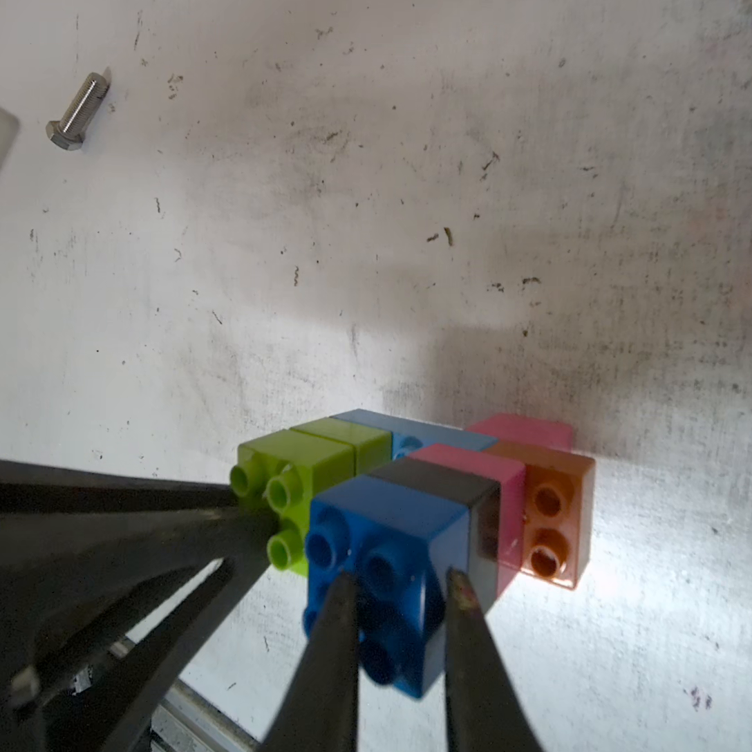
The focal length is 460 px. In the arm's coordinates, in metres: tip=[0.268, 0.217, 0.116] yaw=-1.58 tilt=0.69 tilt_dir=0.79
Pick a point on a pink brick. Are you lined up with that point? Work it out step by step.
Pink brick: at (506, 471)
Where the gripper would land if it went straight down: (407, 603)
Offset right in the picture ≈ 0.006 m
Offset up in the picture ≈ 0.016 m
Picture right, in the arm's axes = (cos(yaw), sin(yaw)) = (cos(-1.58), sin(-1.58)) = (-0.009, -1.000)
Picture up, in the arm's axes = (-sin(yaw), cos(yaw)) = (1.000, -0.009)
Move = offset right × picture right + offset up × picture up = 0.006 × (-0.009, -1.000) + 0.016 × (1.000, -0.009) = (0.016, -0.006) m
Target = tip + move = (0.268, 0.217) + (0.016, -0.006) = (0.284, 0.211) m
Length of the move = √(0.016² + (-0.006)²) = 0.017 m
Lined up (within 0.02 m)? 0.017 < 0.02, so yes
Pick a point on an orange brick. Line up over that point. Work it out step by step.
Orange brick: at (561, 473)
Where the gripper would land if it went straight down: (407, 603)
Offset right in the picture ≈ 0.018 m
Offset up in the picture ≈ 0.014 m
Picture right, in the arm's axes = (cos(yaw), sin(yaw)) = (cos(-1.58), sin(-1.58)) = (-0.009, -1.000)
Picture up, in the arm's axes = (-sin(yaw), cos(yaw)) = (1.000, -0.009)
Move = offset right × picture right + offset up × picture up = 0.018 × (-0.009, -1.000) + 0.014 × (1.000, -0.009) = (0.014, -0.018) m
Target = tip + move = (0.268, 0.217) + (0.014, -0.018) = (0.282, 0.199) m
Length of the move = √(0.014² + (-0.018)²) = 0.023 m
Lined up before the move (within 0.02 m)? 0.023 ≥ 0.02, so no
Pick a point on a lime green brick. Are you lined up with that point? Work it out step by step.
Lime green brick: at (289, 464)
Where the gripper would land if it went straight down: (407, 603)
Offset right in the picture ≈ -0.061 m
Offset up in the picture ≈ 0.012 m
Picture right, in the arm's axes = (cos(yaw), sin(yaw)) = (cos(-1.58), sin(-1.58)) = (-0.009, -1.000)
Picture up, in the arm's axes = (-sin(yaw), cos(yaw)) = (1.000, -0.009)
Move = offset right × picture right + offset up × picture up = -0.061 × (-0.009, -1.000) + 0.012 × (1.000, -0.009) = (0.013, 0.061) m
Target = tip + move = (0.268, 0.217) + (0.013, 0.061) = (0.281, 0.278) m
Length of the move = √(0.013² + 0.061²) = 0.062 m
Lined up (within 0.02 m)? 0.062 ≥ 0.02, so no
